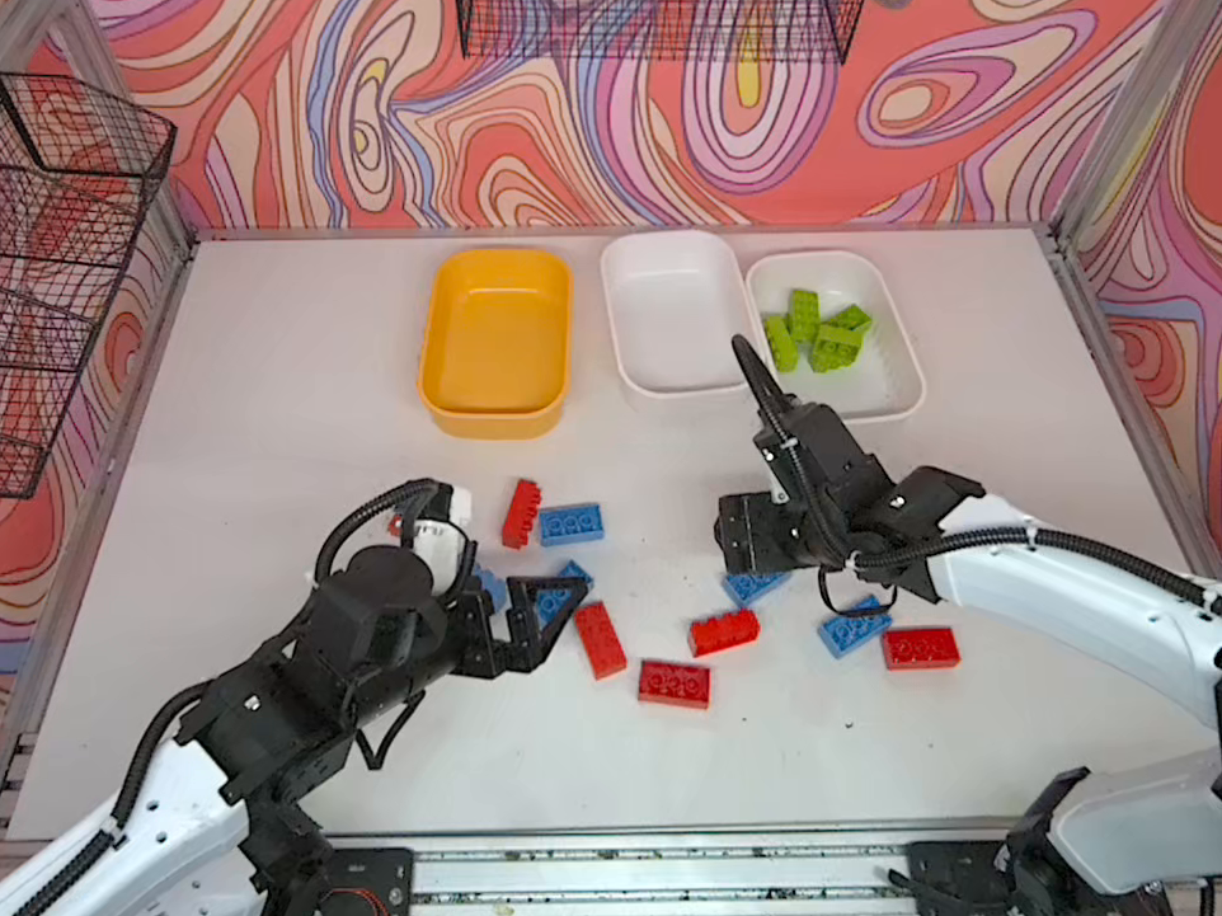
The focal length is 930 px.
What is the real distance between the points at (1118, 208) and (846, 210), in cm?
33.5
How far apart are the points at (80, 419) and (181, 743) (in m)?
0.63
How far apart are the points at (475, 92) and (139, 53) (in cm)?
38.5
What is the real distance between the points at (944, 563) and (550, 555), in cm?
45.2
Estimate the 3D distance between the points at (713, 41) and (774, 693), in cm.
71.5
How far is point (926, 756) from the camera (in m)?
0.83
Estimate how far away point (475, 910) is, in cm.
74.7
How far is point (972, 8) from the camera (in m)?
1.06
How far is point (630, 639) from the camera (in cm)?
87.3
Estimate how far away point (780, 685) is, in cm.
85.5
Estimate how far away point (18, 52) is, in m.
0.87
